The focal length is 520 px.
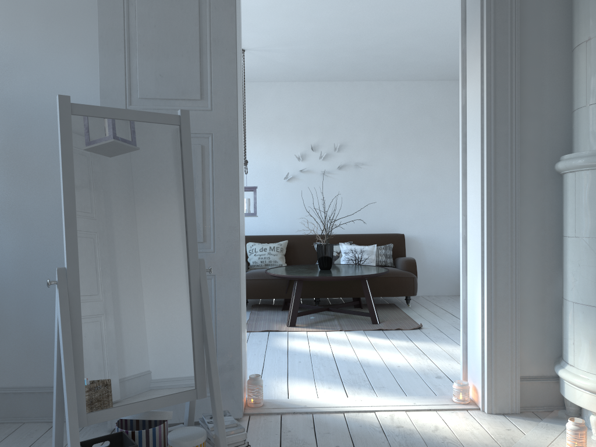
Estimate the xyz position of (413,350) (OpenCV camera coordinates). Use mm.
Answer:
(907, 924, 4052)

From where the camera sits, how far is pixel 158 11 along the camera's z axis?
8.36 feet

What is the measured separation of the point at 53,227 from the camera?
272 cm

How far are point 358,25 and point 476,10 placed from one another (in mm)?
2134

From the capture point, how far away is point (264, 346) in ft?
14.0

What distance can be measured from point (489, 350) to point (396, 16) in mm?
3110

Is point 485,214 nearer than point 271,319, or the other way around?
point 485,214

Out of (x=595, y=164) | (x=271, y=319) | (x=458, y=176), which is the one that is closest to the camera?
(x=595, y=164)

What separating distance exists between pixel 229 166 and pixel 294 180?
4098mm

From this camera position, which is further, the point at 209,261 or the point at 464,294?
the point at 464,294

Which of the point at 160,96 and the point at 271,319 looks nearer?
the point at 160,96

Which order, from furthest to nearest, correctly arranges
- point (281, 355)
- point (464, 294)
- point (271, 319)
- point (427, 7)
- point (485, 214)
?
point (271, 319), point (427, 7), point (281, 355), point (464, 294), point (485, 214)

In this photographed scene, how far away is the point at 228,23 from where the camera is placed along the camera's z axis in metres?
2.61

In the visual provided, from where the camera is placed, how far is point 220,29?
2.60m

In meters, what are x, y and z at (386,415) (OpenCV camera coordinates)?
(0.47, 0.97, 2.74)

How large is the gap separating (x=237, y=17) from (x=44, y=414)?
92.0 inches

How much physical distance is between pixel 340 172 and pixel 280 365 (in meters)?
3.54

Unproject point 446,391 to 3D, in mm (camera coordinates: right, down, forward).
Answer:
(888, 953, 3094)

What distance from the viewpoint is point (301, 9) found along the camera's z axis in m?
4.36

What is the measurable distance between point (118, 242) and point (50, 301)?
1.13 meters

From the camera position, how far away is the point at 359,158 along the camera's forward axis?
22.0 feet

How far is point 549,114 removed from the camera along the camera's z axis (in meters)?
2.76

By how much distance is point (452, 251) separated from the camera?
678 cm
